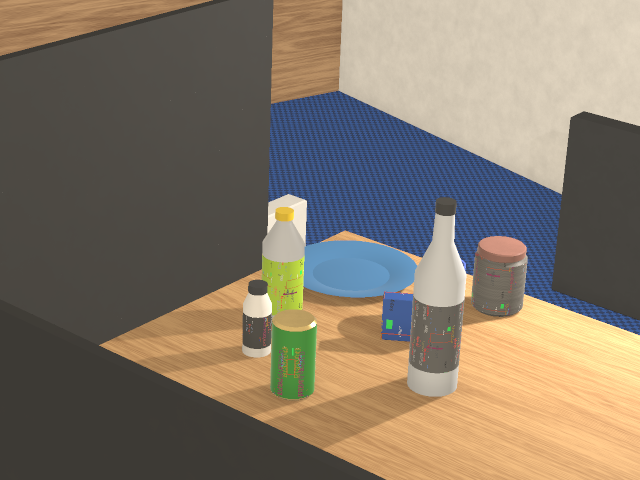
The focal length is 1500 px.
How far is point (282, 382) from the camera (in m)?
2.197
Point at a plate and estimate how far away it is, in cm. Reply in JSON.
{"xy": [356, 268], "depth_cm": 263.2}
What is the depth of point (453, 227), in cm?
215.7
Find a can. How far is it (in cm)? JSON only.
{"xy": [293, 354], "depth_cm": 217.4}
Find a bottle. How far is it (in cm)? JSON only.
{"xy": [257, 320], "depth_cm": 230.2}
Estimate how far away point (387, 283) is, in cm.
257.7
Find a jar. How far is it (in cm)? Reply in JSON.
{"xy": [499, 276], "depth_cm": 245.2}
